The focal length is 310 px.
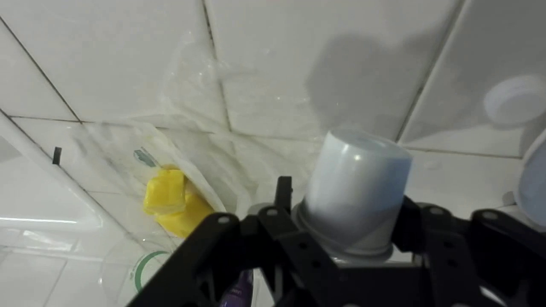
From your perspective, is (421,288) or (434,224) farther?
(434,224)

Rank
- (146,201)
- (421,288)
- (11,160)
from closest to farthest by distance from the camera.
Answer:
(421,288), (146,201), (11,160)

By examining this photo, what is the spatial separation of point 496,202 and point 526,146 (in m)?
0.07

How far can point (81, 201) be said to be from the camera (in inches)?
13.80

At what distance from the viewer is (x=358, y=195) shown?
12.8cm

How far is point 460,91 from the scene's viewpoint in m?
0.16

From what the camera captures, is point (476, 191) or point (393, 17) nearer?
point (393, 17)

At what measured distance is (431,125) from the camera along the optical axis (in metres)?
0.19

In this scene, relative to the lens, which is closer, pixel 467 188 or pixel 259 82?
pixel 259 82

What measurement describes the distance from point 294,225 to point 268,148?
0.12 m

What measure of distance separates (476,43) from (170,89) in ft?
0.53

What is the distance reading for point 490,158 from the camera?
0.20 meters

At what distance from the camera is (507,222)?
114 millimetres

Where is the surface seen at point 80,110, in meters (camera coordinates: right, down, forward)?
(-0.135, -0.031, 0.217)

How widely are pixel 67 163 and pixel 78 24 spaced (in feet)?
0.55

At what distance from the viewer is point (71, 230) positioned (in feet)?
1.47

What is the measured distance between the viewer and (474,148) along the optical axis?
0.20 metres

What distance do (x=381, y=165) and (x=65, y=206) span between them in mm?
386

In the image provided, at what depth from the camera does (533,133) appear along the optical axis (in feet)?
0.60

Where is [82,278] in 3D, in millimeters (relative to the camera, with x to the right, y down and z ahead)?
(-315, 200, 510)

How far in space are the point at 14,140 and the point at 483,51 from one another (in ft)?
1.10

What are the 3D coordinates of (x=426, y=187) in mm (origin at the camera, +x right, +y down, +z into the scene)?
(117, 25, 242)

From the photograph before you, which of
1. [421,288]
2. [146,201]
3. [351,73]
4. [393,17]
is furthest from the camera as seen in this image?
[146,201]
